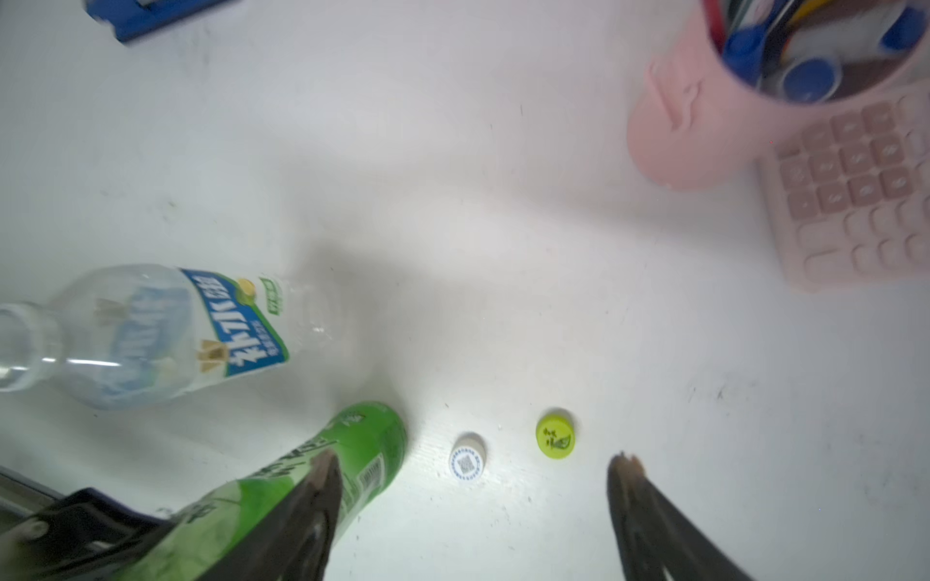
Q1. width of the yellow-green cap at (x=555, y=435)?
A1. around 0.030 m

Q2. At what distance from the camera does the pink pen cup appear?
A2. around 0.186 m

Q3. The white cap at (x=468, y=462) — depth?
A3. around 0.269 m

